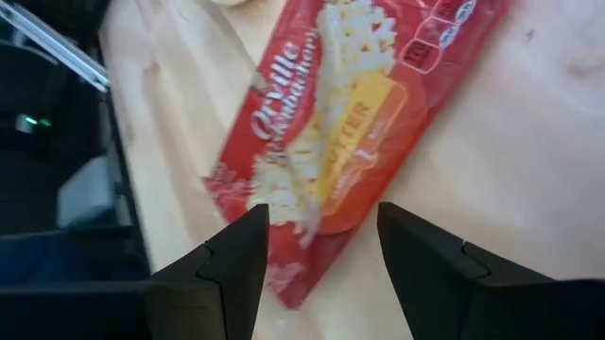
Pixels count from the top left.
What depth would a depth sensor at the camera report for the point at <273, 313>? Use cm. Roughly is fine.
17 cm.
What depth would a depth sensor at the camera report for the point at <43, 161>? Use cm. Roughly is fine.
53 cm.
What depth would a depth sensor at the camera report for the point at <148, 23>? Use cm. Roughly is fine.
32 cm.
What depth would a depth sensor at the camera report for the point at <328, 48>? Use cm. Roughly is fine.
14 cm.
What depth would a depth sensor at the camera report for the point at <517, 254>? Use cm. Roughly is fine.
10 cm.
What depth would a depth sensor at the camera report for the point at <448, 75>? Use cm. Roughly is fine.
11 cm.
Depth of the point at <527, 138> from the viewer? Use cm. Roughly is fine.
10 cm.
